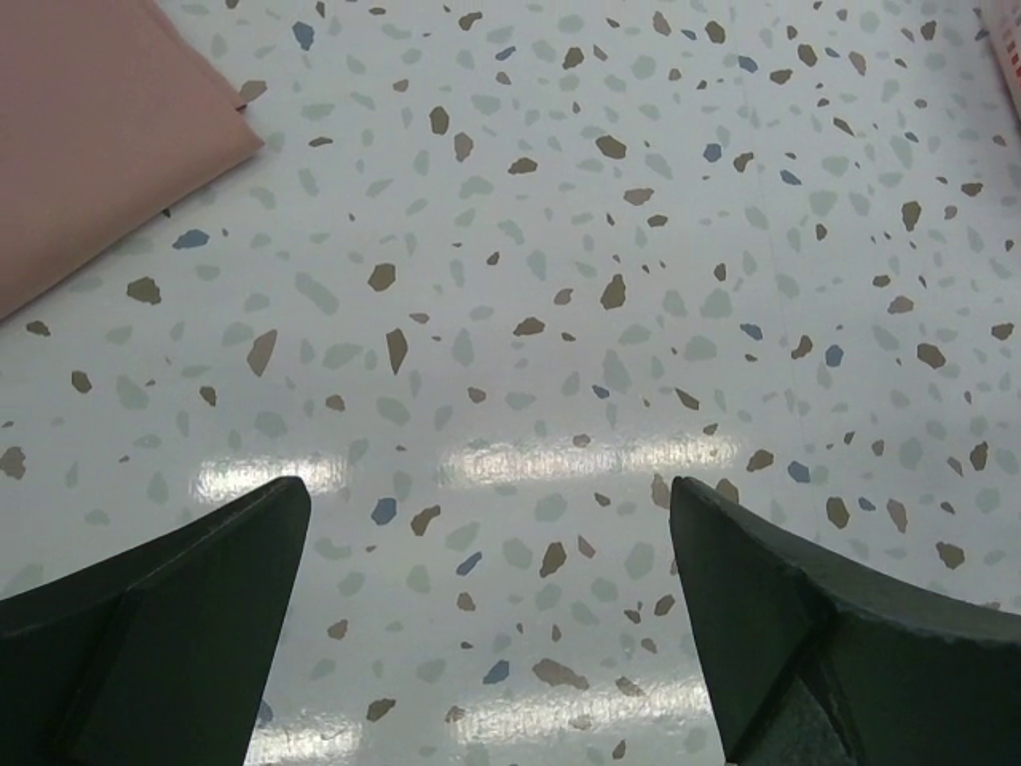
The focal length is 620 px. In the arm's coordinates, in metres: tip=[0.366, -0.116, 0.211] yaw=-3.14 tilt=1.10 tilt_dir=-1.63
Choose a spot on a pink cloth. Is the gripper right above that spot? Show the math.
Pink cloth: pixel (118, 120)
Where the gripper would land: (456, 524)
Offset right in the image ≈ -0.192 m
Offset up in the image ≈ 0.214 m
Image right, in the arm's axes = (cos(yaw), sin(yaw)) = (cos(-3.14), sin(-3.14)) = (-1.000, -0.002)
Image up, in the arm's axes = (-sin(yaw), cos(yaw)) = (0.002, -1.000)
Move = offset right · image right + offset up · image up = -0.192 · (-1.000, -0.002) + 0.214 · (0.002, -1.000) = (0.192, -0.214) m
New position = tip + move = (0.366, -0.116) + (0.192, -0.214) = (0.558, -0.330) m
Distance to move = √(0.192² + (-0.214)²) = 0.288 m
Lined up (within 0.02 m)? 0.288 ≥ 0.02, so no
